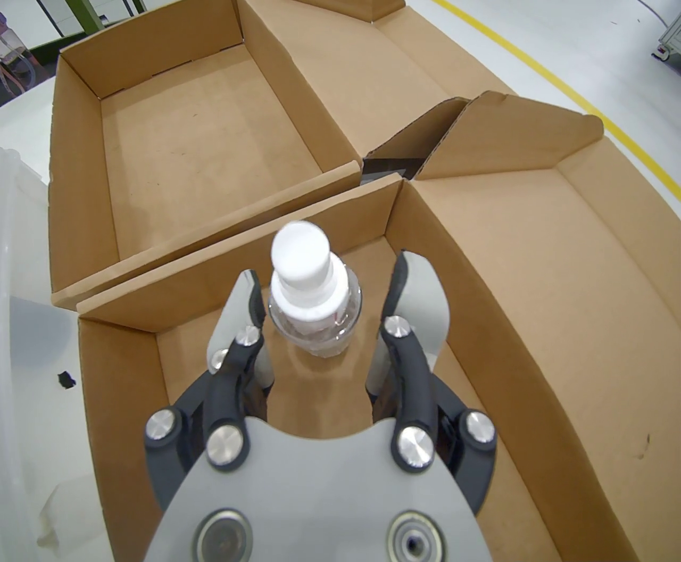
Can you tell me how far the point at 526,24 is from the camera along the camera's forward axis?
1484 millimetres

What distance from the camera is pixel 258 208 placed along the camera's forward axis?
0.157 metres

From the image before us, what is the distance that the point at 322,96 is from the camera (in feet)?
0.625

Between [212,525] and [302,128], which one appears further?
[302,128]

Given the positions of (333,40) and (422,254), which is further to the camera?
(333,40)

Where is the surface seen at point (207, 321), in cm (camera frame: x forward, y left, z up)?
(20.1, 10.0, -4.1)

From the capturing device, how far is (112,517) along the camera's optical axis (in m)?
0.106

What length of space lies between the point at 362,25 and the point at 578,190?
35.3 centimetres

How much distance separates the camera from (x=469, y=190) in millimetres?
171

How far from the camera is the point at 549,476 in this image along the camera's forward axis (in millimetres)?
130

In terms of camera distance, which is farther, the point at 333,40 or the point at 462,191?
the point at 333,40

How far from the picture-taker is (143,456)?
139 millimetres

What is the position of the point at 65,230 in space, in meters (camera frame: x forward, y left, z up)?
(0.175, 0.195, 0.029)

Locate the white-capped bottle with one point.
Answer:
(308, 299)

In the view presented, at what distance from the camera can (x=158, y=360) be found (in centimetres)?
19.0

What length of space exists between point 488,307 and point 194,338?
0.669 feet

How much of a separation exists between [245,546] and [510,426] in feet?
0.565

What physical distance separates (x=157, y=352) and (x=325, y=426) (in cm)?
13.8
